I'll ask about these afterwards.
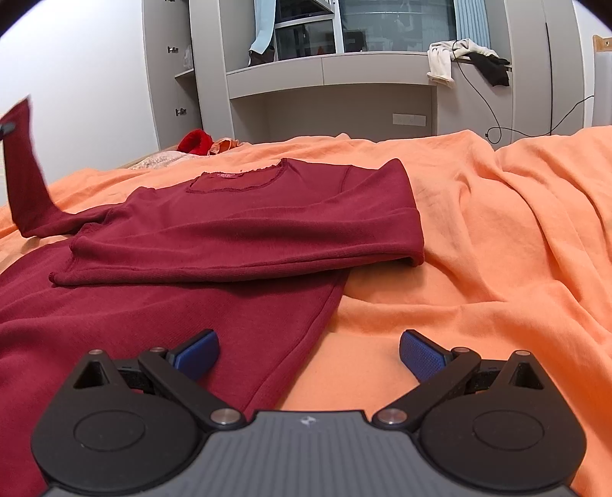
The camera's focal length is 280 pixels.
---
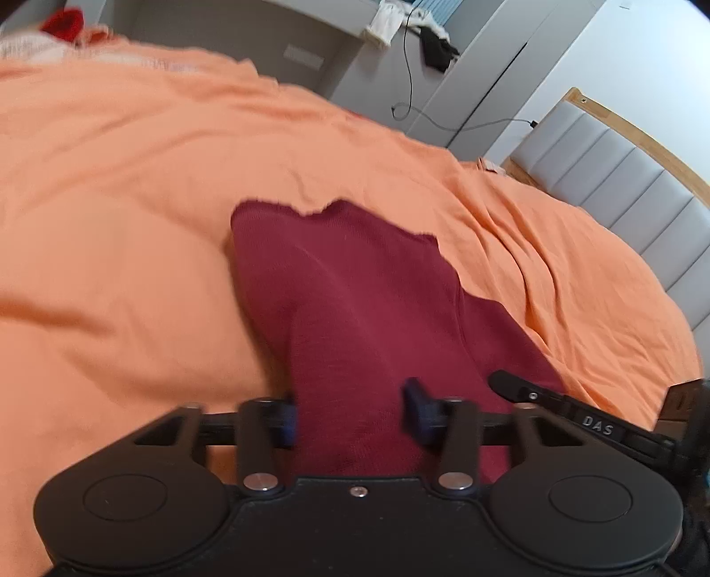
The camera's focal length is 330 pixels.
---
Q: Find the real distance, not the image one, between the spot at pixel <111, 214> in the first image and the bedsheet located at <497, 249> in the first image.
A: The Euclidean distance from the spot at pixel <111, 214> in the first image to the bedsheet located at <497, 249> in the first image measures 481 mm.
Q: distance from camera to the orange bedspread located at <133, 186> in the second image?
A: Relative to the camera, the orange bedspread located at <133, 186> in the second image sits at a depth of 177 mm.
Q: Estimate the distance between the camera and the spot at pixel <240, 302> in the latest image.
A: The scene depth at the spot at pixel <240, 302> in the latest image is 172 mm.
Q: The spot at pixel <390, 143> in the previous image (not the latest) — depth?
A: Along the camera's viewing axis, the spot at pixel <390, 143> in the previous image (not the latest) is 471 mm out.
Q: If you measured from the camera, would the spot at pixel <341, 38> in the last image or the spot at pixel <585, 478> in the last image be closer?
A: Of the spot at pixel <341, 38> in the last image and the spot at pixel <585, 478> in the last image, the lower depth value goes to the spot at pixel <585, 478> in the last image.
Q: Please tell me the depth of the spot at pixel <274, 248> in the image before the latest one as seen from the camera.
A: Looking through the camera, the spot at pixel <274, 248> in the image before the latest one is about 212 mm away.
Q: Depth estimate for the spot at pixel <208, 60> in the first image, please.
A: The scene depth at the spot at pixel <208, 60> in the first image is 1481 mm.
